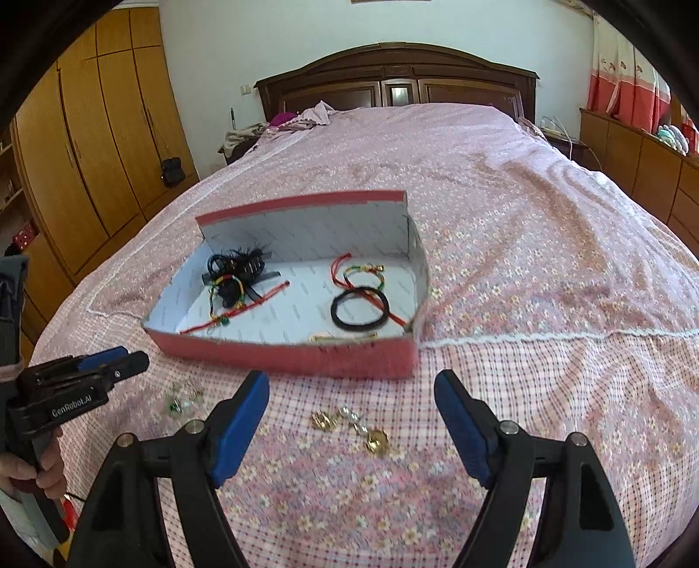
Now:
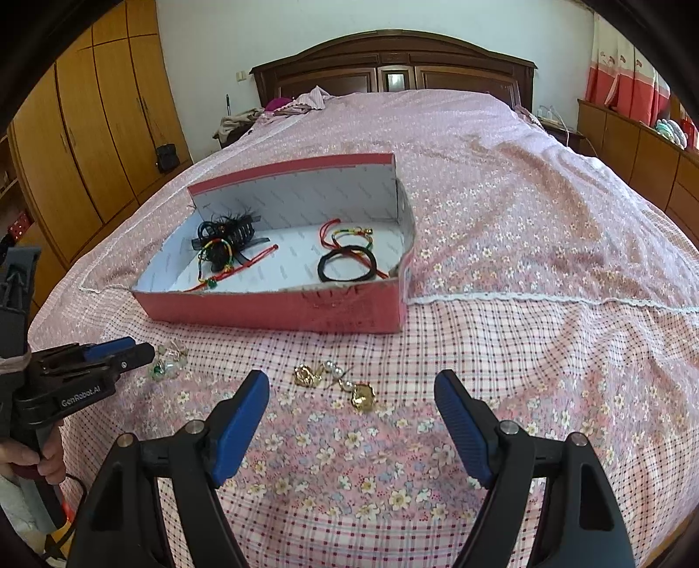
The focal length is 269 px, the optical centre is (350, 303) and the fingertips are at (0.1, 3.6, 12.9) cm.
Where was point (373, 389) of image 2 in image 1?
[387, 435]
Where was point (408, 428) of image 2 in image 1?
[420, 471]
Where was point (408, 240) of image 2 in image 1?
[421, 285]
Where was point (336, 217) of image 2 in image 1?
[346, 251]
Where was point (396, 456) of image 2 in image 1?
[409, 498]
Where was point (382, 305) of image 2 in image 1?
[396, 356]
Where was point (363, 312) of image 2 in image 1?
[378, 362]
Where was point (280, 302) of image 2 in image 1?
[297, 352]
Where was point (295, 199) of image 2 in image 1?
[305, 234]
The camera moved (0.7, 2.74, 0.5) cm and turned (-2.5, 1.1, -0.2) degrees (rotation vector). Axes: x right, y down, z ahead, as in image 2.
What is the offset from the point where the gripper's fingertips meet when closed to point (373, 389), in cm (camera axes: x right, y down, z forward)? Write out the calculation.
Same point in image 1: (387, 435)
Lens distortion: too large to triangulate
Depth by eye ≈ 16.7 cm
Right of the camera ≈ 1.5 cm
Down from the camera ≈ 5.6 cm
Offset = (right, down, depth) − fingertips = (1.5, 5.6, 16.7) − (0.1, 3.6, 12.9) = (1.4, 2.0, 3.8) cm
Between the fingers? no
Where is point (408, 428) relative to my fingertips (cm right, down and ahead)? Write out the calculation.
Same point in image 1: (420, 471)
Lens distortion: too large to triangulate
Depth by eye ≈ 14.3 cm
Right of the camera ≈ 3.4 cm
Down from the camera ≈ 7.3 cm
Offset = (right, down, depth) − fingertips = (3.4, 7.3, 14.3) − (0.1, 3.6, 12.9) = (3.3, 3.7, 1.4) cm
Between the fingers? no
